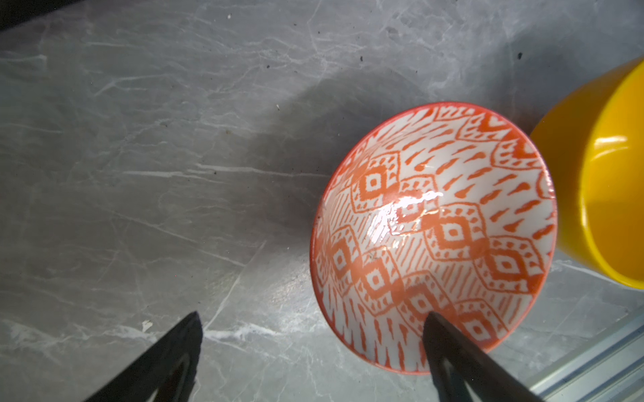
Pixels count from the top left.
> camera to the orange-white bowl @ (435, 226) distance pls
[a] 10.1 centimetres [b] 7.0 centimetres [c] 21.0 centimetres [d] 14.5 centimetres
[d]
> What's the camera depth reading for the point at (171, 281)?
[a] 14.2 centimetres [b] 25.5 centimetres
[a]
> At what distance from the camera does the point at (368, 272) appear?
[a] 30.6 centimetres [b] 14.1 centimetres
[b]
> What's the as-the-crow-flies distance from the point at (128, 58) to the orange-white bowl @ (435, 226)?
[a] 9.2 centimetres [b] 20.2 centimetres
[b]
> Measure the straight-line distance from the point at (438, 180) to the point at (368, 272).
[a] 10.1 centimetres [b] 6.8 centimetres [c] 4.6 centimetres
[b]
